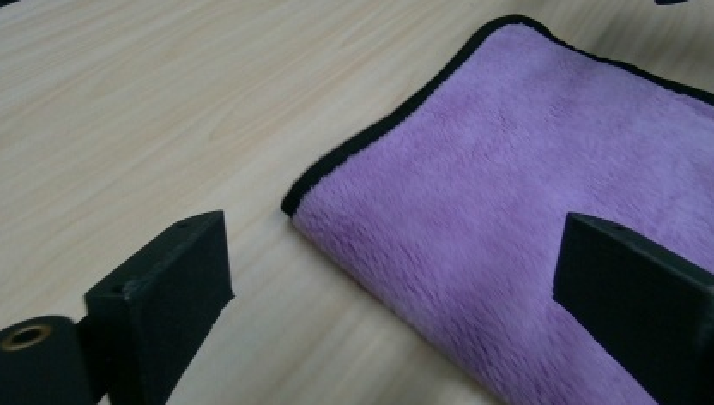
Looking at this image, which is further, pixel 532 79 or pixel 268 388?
pixel 532 79

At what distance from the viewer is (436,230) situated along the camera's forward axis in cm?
14.4

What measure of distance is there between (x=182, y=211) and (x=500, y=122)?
0.502 feet

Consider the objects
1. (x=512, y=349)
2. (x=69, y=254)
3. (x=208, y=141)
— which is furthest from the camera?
(x=208, y=141)

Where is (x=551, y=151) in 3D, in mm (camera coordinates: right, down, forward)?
(91, -24, 174)

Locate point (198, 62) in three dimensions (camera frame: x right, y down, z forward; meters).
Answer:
(-0.092, -0.081, 0.216)

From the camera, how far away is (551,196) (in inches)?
6.26

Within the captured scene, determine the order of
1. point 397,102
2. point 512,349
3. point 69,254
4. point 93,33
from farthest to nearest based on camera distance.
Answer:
1. point 93,33
2. point 397,102
3. point 69,254
4. point 512,349

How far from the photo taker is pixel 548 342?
0.12 metres

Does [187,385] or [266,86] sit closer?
[187,385]

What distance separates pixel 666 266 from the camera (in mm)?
67

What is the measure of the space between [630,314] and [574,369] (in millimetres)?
54

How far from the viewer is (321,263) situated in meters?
0.15

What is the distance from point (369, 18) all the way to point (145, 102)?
0.15m

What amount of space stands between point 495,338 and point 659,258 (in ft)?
0.20

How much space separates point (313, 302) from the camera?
0.460ft

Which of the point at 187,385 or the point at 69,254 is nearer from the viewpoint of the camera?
the point at 187,385

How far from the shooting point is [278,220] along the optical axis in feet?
0.52

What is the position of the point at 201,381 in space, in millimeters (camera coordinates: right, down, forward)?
(-52, 60, 124)

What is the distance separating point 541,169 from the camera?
0.17 m

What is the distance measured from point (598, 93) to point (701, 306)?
0.570ft

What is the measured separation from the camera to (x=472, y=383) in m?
0.13

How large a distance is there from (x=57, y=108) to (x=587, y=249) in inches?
9.45
